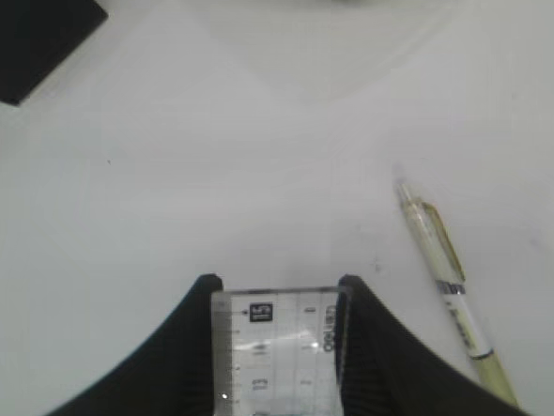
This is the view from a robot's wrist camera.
pixel (234, 89) depth from viewpoint (meters)	0.244
pixel (475, 53)–pixel (234, 89) distance (meters)	0.127
depth of pixel (268, 42) (meters)	0.243
